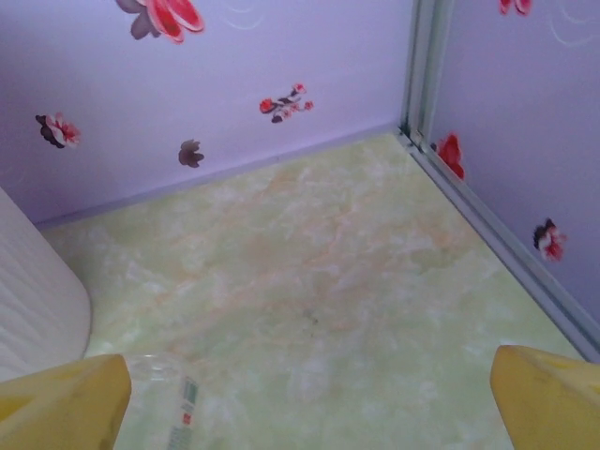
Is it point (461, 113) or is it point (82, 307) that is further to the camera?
point (461, 113)

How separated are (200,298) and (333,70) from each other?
1.030ft

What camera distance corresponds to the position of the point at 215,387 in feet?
0.962

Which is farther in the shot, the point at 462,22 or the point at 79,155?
the point at 79,155

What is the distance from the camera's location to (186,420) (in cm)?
27.9

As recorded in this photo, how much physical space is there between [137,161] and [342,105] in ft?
0.908

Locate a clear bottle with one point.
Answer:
(173, 403)

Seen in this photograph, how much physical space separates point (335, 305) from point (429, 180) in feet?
0.642

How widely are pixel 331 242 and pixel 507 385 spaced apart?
0.294 metres

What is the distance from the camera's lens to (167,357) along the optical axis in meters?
0.315

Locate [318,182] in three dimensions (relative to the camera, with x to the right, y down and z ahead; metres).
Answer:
(0.019, -0.052, 0.444)

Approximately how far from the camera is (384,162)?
0.454 metres

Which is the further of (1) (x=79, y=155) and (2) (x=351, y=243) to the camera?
(1) (x=79, y=155)

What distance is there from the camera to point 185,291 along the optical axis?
1.178 ft

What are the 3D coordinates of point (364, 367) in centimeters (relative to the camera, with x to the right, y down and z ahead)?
(4.9, 11.3, 29.2)

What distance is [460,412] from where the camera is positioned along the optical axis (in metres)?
0.261

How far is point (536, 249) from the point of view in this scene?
15.22 inches

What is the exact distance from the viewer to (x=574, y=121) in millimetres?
301
